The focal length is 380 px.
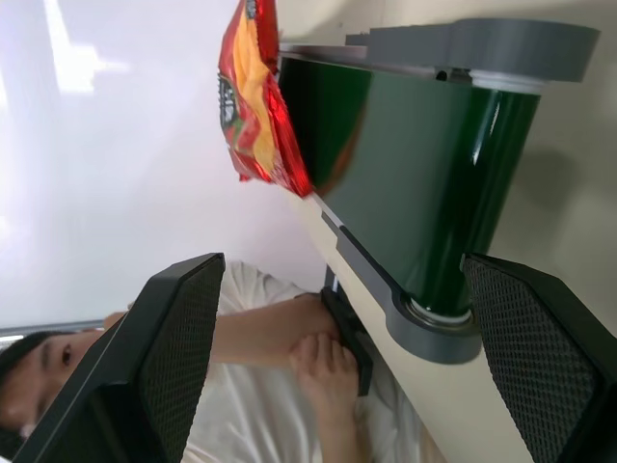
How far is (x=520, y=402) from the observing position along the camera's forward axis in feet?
0.25

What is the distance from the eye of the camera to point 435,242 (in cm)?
10.9

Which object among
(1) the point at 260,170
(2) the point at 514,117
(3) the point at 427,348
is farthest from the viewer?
(1) the point at 260,170

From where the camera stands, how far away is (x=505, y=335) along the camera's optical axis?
0.08 meters

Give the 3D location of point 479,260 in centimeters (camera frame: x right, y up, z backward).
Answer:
(4.2, -0.7, -9.4)

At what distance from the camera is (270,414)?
599mm

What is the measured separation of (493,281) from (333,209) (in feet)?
0.40

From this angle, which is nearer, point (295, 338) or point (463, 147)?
point (463, 147)

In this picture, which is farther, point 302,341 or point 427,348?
point 302,341

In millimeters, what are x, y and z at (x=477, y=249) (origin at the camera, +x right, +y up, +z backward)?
(46, -5, -104)

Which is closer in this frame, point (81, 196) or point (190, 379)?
point (190, 379)

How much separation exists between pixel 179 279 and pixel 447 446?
0.27 m

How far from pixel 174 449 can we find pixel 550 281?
7.9 centimetres

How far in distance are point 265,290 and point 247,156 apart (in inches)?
21.42

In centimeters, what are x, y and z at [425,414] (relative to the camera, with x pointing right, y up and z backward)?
(9.4, -14.6, -30.3)

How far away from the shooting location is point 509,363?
8.0 cm

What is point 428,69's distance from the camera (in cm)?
10.9

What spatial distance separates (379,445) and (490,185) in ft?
1.80

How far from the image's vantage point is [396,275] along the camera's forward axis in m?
0.13

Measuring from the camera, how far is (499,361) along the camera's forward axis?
0.278 feet

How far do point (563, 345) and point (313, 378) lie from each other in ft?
1.67

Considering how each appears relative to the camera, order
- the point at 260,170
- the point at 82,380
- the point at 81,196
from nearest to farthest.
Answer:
the point at 82,380 → the point at 260,170 → the point at 81,196

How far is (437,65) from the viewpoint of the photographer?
101 millimetres
